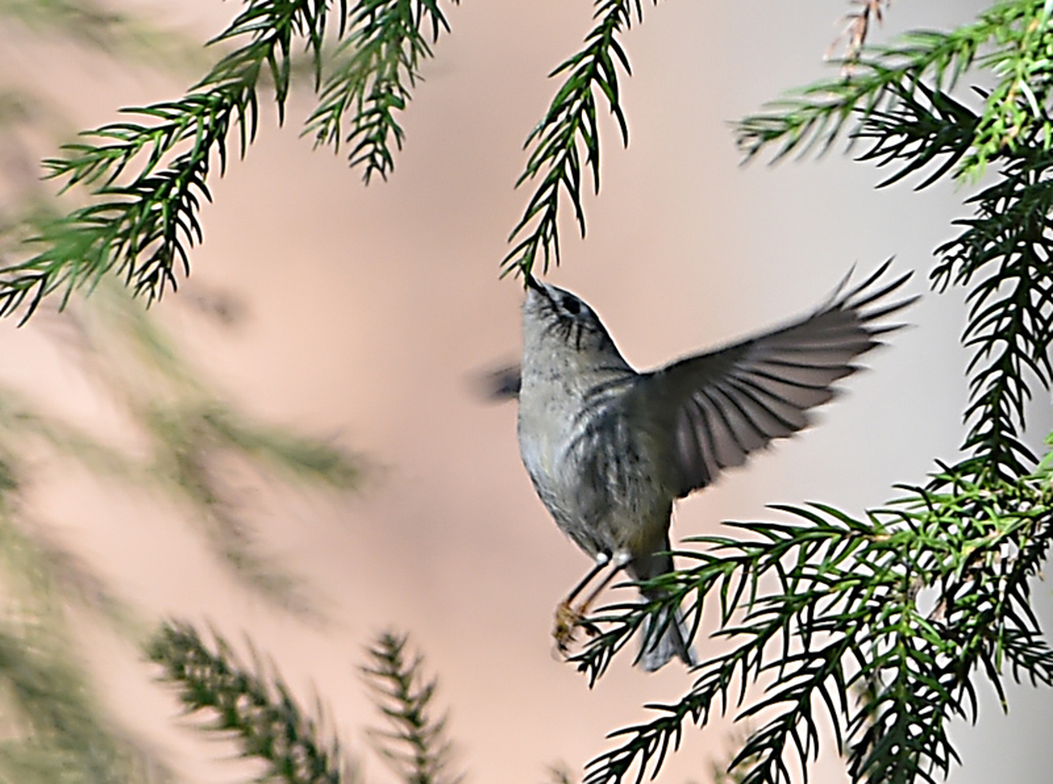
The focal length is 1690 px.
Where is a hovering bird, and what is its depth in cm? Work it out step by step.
Pixel: (662, 424)
Edges: (544, 503), (907, 274)
Size in pixels = √((907 − 544)² + (503 − 274)²) = 429 px
Actual size ≈ 10.2 cm
Depth = focal length × actual size / size in pixels = 1690 × 10.2 / 429 = 40.2 cm
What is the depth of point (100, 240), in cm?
26.8
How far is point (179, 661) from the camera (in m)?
0.317
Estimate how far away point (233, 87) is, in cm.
28.2
